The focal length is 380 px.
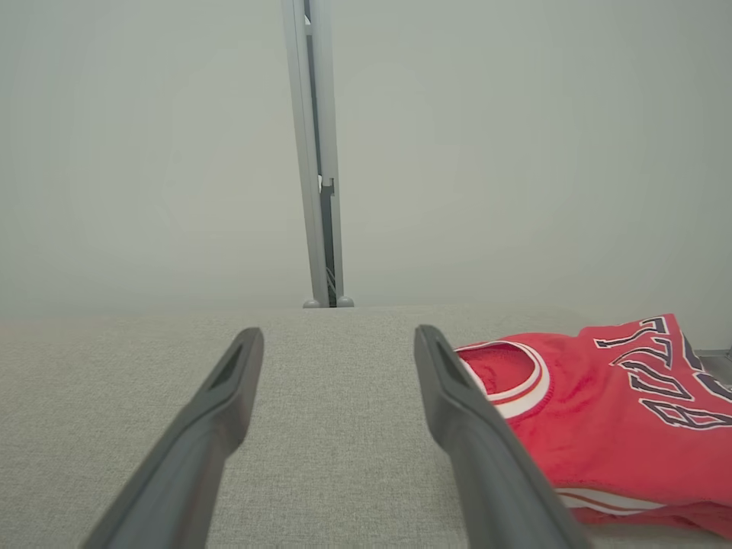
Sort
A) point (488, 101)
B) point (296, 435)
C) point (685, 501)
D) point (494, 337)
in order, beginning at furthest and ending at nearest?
point (488, 101), point (494, 337), point (296, 435), point (685, 501)

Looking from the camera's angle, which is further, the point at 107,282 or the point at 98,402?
the point at 107,282

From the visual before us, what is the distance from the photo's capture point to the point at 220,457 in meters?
0.074

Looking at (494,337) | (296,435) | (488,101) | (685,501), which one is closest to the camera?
(685,501)

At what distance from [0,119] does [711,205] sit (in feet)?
4.295

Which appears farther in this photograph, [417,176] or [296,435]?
[417,176]

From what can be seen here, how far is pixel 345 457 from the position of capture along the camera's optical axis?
0.288 meters

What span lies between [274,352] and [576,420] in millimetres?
291

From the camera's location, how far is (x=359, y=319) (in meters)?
0.497

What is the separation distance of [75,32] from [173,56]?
0.161 metres

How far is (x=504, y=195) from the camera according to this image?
28.28 inches

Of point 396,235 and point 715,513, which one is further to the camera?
point 396,235

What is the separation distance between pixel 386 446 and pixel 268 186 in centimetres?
52.4

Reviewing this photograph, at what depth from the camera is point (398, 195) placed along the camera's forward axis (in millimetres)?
711

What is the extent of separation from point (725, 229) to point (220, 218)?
97.2cm

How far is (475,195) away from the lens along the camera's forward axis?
71.6 cm

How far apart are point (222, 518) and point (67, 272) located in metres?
0.737

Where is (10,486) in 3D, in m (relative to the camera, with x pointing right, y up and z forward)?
(-0.279, -0.168, 0.261)

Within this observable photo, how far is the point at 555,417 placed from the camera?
270mm

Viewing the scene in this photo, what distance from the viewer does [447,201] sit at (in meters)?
0.720

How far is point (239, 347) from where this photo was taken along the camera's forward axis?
0.095 meters

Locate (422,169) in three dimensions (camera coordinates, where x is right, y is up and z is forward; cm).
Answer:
(10.0, 19.0, 69.2)

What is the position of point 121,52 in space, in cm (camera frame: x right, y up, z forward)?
(-39.8, 36.2, 56.6)
